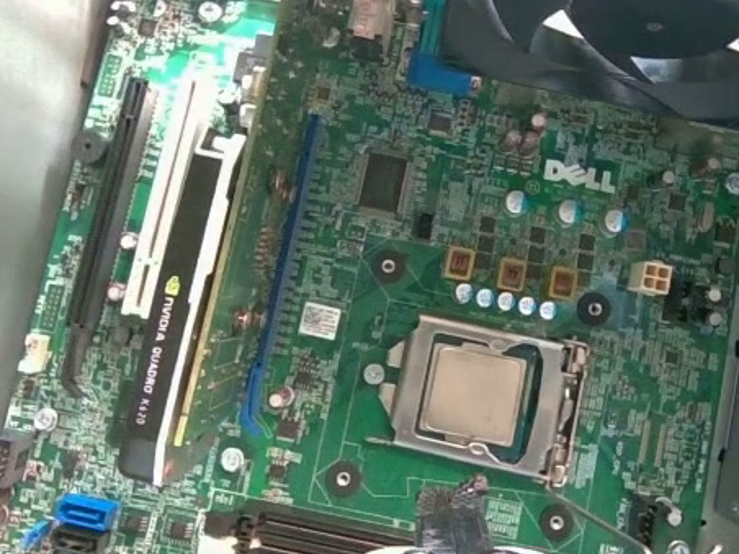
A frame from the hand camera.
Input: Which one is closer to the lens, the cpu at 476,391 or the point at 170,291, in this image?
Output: point at 170,291
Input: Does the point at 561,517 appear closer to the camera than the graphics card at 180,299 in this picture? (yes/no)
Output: No.
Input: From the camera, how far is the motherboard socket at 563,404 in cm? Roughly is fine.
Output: 22
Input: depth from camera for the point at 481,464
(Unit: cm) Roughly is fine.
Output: 22
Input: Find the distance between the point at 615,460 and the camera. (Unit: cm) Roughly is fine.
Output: 23
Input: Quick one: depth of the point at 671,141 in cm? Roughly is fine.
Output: 23
